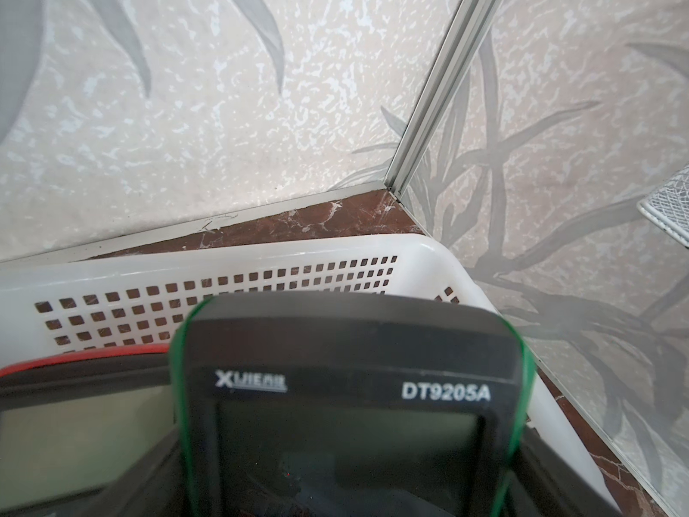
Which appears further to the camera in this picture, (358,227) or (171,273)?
(358,227)

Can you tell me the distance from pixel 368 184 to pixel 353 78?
0.182m

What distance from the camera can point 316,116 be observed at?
369mm

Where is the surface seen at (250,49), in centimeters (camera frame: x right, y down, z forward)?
(-8.9, -18.6, 27.5)

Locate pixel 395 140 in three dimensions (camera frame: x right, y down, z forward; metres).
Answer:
(0.086, -0.187, 0.488)

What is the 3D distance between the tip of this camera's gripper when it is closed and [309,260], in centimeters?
14.6

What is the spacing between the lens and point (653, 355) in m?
0.328

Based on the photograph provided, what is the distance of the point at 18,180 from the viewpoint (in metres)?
0.243

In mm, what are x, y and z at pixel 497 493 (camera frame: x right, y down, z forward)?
(37, 53, 69)

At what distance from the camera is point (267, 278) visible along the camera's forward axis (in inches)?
8.82

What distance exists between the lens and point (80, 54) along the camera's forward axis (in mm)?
214

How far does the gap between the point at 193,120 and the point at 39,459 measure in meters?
0.269

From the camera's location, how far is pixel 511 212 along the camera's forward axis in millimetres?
413

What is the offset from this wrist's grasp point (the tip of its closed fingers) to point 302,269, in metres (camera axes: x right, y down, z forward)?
(-0.035, -0.042, 0.136)

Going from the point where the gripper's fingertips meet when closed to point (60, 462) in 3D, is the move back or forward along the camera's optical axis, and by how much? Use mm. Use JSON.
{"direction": "forward", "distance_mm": 26}

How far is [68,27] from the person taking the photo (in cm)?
20.3

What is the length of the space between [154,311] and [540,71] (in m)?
0.461

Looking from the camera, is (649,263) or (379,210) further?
(379,210)

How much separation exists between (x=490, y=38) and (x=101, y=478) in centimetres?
52.4

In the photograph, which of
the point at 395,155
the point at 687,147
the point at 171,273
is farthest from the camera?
the point at 395,155

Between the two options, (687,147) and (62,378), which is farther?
(687,147)

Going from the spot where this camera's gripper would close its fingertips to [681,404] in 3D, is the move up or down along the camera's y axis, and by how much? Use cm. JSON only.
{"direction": "down", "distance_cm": 10.3}

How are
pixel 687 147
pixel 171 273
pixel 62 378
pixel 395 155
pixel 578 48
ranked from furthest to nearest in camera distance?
pixel 395 155 > pixel 578 48 > pixel 687 147 > pixel 171 273 > pixel 62 378

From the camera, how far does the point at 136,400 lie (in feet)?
0.453

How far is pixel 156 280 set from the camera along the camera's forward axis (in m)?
0.186

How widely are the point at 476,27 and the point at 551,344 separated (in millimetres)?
416

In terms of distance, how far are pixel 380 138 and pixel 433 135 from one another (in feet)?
0.289
